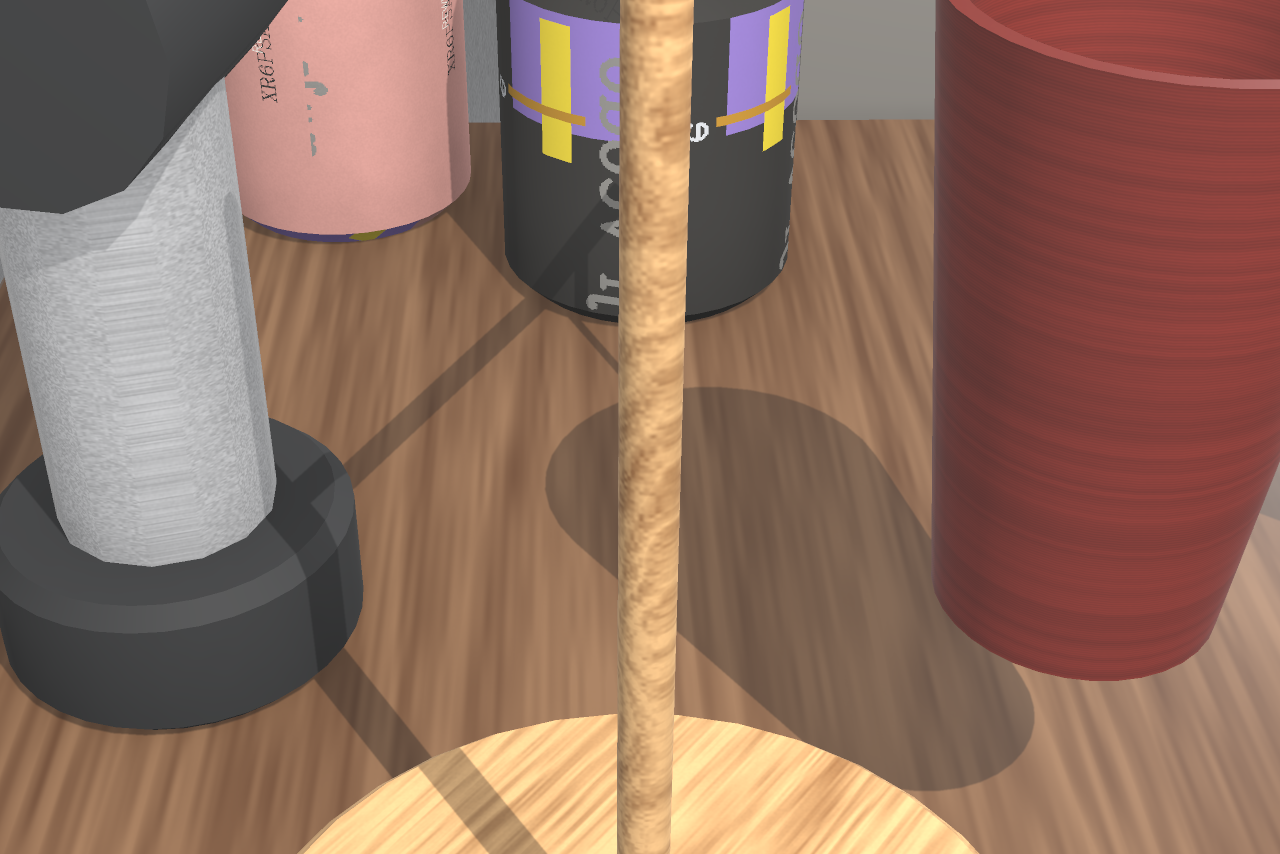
Question: Is it the point at (1244, 563) or the point at (1098, 634) that's farther from the camera?
Answer: The point at (1244, 563)

Question: How much farther into the scene does the point at (226, 261) lie than the point at (1189, 562)?
Answer: 64 millimetres

Question: quick check: the point at (1235, 12) or the point at (1250, 586) closer to cam?
Answer: The point at (1235, 12)

Question: Find the distance between the point at (1250, 586) and the point at (1189, 562).
Answer: 153 millimetres

Question: What's the camera depth reading for the point at (1202, 289)?
Answer: 257 millimetres

